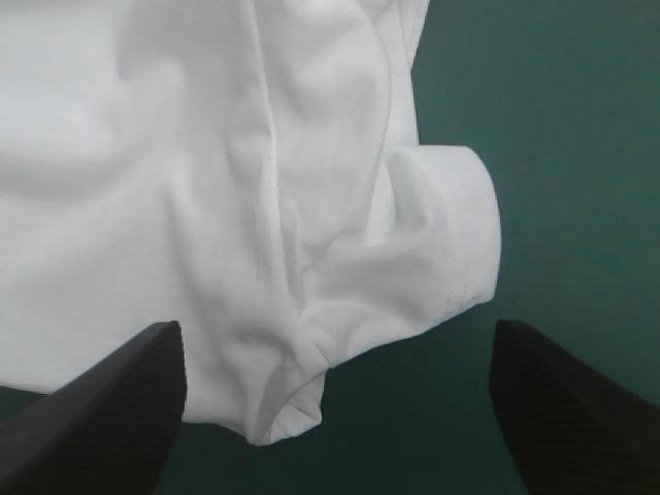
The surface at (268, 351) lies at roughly 0.165 m from the camera.
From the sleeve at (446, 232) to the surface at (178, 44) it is 0.106 m.
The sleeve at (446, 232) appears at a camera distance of 0.154 m.
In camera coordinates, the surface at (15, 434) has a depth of 0.074 m.
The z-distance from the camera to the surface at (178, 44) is 0.170 m.
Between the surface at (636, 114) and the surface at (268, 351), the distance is 0.150 m.
